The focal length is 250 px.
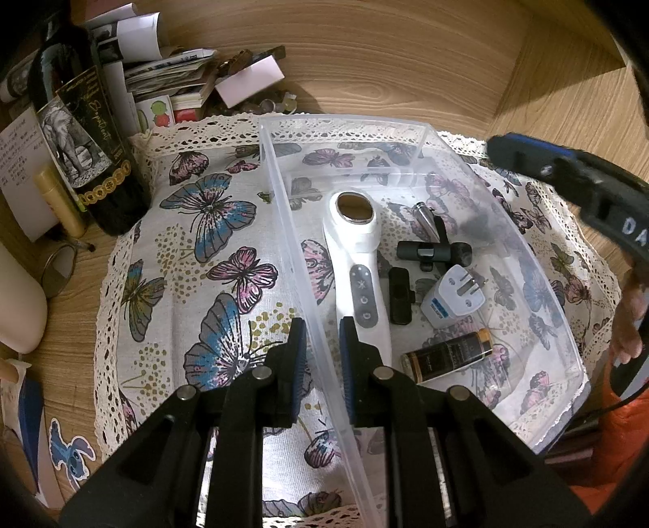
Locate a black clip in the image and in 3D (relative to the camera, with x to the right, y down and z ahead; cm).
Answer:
[399, 296], at (5.3, 2.4, 17.1)

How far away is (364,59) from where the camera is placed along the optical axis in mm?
264

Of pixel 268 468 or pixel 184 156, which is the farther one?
pixel 184 156

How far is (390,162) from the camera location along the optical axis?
23.1 centimetres

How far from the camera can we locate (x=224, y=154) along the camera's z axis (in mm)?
226

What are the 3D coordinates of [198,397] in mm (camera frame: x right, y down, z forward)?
(-39, 42, 63)

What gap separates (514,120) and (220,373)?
0.570m

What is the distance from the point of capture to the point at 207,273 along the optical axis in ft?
0.554

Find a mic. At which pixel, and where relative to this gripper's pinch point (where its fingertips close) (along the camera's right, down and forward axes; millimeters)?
(429, 249), offset (81, -45, 50)

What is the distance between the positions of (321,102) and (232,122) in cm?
16.3

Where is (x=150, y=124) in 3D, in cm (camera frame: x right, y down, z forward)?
(-17.3, -13.7, 17.4)

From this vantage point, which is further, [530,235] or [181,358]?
[530,235]

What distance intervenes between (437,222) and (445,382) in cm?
13.4

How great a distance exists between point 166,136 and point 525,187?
0.528 metres

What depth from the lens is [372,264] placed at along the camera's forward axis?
16.3 centimetres

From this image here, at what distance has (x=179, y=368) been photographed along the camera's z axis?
0.130m

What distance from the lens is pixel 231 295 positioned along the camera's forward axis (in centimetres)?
16.1

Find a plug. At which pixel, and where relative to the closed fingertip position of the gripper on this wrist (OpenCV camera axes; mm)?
[455, 296], offset (88, -12, 21)

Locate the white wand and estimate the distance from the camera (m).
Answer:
(356,264), 0.161 m

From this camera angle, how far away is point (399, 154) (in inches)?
8.75

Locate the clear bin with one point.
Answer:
[563, 326]

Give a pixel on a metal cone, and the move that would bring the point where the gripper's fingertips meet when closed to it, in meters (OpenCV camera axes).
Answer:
(425, 217), offset (0.092, -0.076, 0.082)

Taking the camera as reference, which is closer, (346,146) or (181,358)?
(181,358)
